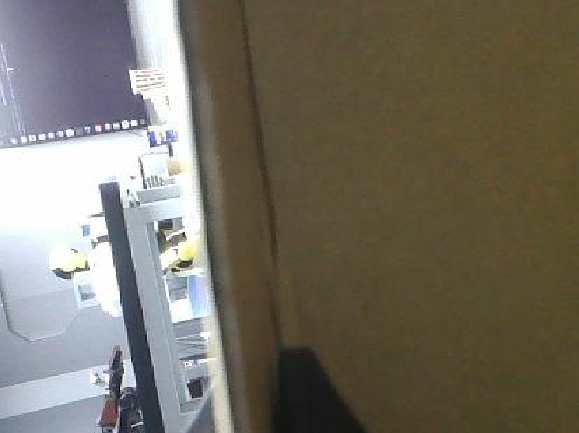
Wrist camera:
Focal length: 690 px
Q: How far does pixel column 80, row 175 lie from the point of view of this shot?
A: 16.8 feet
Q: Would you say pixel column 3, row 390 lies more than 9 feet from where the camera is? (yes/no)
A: yes
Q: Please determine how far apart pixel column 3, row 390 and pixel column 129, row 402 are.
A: 12.4 feet
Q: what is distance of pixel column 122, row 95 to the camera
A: 16.5 feet
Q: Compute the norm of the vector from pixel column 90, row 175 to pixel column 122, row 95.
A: 2.1 feet
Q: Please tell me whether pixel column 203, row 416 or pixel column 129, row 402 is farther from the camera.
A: pixel column 129, row 402
